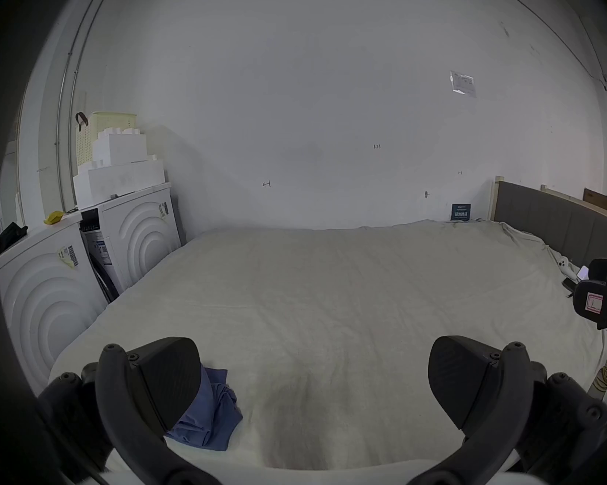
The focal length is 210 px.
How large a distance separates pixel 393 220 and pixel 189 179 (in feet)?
4.31

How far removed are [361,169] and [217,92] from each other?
0.98 meters

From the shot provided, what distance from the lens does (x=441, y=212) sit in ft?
3.86

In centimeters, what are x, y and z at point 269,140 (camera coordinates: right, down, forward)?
(-19.4, -57.0, 107.3)

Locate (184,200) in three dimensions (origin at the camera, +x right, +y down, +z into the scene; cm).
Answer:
(-78.7, -26.9, 122.5)

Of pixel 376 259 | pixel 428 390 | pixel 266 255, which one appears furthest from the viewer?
pixel 266 255

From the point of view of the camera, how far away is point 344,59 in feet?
2.83

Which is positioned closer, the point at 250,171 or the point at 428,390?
the point at 428,390

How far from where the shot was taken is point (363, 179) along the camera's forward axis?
1.13m

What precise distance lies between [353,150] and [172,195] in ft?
3.91

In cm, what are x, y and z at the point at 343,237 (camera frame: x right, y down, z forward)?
(19.6, -2.6, 102.4)

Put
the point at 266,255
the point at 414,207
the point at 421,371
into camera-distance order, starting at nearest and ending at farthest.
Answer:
the point at 421,371 → the point at 266,255 → the point at 414,207

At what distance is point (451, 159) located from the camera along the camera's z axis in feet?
3.42

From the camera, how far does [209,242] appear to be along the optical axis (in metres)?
1.02

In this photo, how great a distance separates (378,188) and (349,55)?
0.83m

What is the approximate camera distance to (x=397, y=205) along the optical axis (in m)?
1.18

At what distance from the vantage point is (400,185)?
1132mm

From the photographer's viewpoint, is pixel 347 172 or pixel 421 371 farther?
pixel 347 172

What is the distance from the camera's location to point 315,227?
124.8 centimetres

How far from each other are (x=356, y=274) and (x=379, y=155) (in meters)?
0.77

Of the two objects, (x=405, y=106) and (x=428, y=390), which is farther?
(x=405, y=106)

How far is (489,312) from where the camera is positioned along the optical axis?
407mm

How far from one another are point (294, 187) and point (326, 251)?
1.575 feet
